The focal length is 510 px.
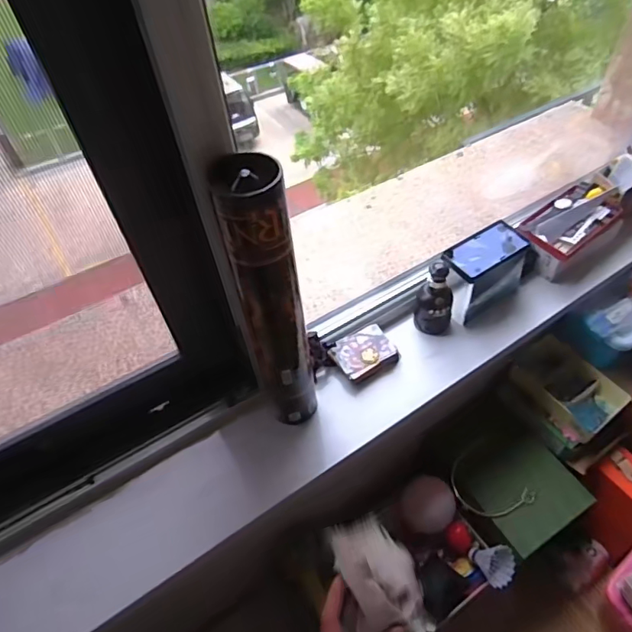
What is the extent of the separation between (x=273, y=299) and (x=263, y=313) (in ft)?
0.11

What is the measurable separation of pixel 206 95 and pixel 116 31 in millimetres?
75

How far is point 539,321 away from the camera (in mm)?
810

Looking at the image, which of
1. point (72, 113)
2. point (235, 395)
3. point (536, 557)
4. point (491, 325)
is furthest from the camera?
point (536, 557)

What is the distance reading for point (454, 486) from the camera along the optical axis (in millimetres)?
897

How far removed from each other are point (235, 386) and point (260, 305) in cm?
22.0

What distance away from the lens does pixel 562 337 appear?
992 mm

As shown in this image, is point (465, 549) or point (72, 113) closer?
point (72, 113)

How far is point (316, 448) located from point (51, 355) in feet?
1.47

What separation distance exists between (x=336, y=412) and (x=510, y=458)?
0.39m

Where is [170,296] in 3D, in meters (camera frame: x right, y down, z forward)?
(-0.172, -0.023, 0.645)

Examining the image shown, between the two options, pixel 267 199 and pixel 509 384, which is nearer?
pixel 267 199

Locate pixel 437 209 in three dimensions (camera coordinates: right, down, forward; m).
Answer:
(0.253, -0.219, 1.018)

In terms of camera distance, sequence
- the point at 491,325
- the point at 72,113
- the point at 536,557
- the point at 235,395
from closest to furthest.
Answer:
the point at 72,113
the point at 235,395
the point at 491,325
the point at 536,557

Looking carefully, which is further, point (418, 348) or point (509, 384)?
point (509, 384)

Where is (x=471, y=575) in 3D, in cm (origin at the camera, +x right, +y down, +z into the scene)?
(26.4, 43.6, 82.3)

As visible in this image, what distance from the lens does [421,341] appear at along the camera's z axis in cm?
81.5

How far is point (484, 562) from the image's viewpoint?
827 mm

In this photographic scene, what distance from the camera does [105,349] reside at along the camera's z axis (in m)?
0.86

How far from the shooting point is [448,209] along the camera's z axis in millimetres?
1008

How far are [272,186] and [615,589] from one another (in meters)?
0.86

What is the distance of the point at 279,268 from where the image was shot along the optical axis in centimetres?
51.6

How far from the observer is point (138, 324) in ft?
2.88
